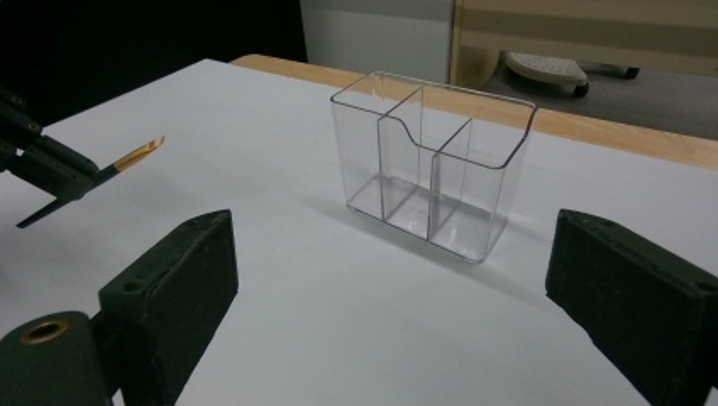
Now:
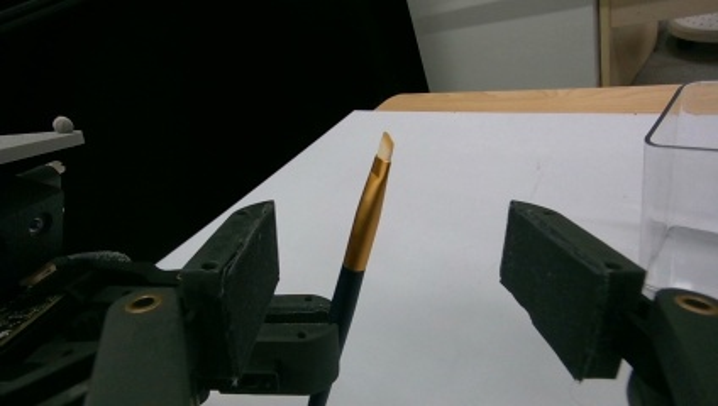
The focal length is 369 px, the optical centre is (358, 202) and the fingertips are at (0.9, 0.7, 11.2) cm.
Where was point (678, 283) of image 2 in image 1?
[370, 207]
